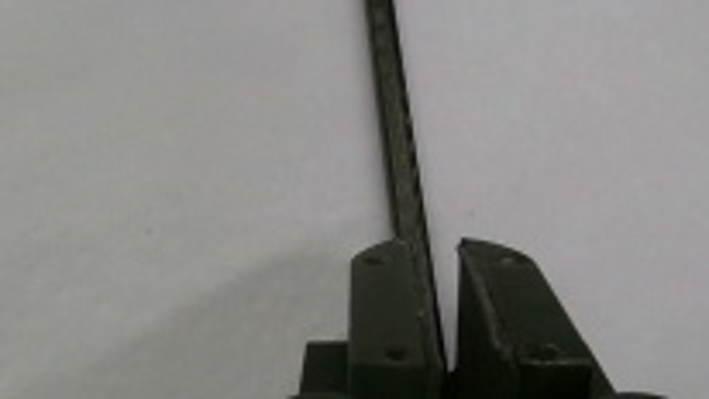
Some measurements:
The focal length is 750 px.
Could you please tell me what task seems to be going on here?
The gripper seems to be picking up or handling a long, thin, dark strip.
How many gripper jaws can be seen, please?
Two jaws
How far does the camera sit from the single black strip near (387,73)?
It's roughly 0.130 meters from the lens.
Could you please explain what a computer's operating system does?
It manages the computer's hardware and lets other programs run on it.
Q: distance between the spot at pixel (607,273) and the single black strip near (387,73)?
Close to 0.050 meters.
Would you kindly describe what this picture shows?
A dark gripper with open jaws is at the bottom of the view, with a long, thin, dark strip extending away from it over a plain, pale surface.
